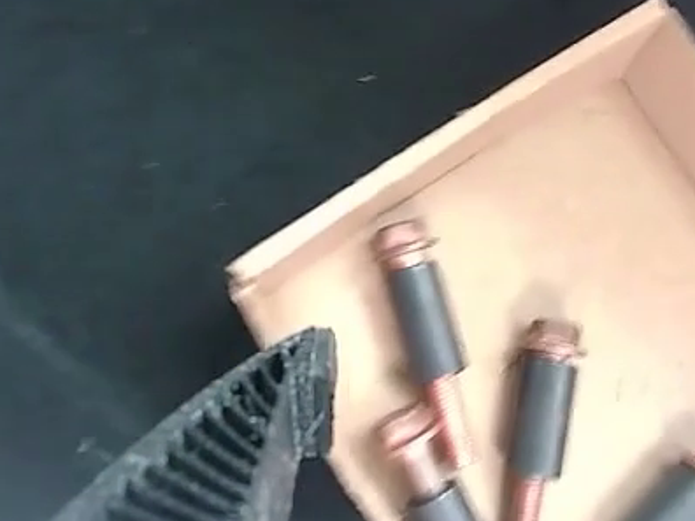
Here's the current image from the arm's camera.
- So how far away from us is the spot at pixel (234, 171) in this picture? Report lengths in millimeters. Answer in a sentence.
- From the lens, the spot at pixel (234, 171) is about 252 mm away.
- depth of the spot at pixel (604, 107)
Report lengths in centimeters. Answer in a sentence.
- The z-distance from the camera to the spot at pixel (604, 107) is 25.9 cm.
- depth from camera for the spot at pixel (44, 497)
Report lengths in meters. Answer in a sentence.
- The spot at pixel (44, 497) lies at roughly 0.238 m from the camera.
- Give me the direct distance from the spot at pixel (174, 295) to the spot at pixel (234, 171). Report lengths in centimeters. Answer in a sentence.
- A string stretched from the spot at pixel (174, 295) to the spot at pixel (234, 171) would measure 4.3 cm.
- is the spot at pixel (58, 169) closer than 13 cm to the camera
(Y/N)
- N
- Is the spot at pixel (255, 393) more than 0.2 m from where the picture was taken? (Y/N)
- N
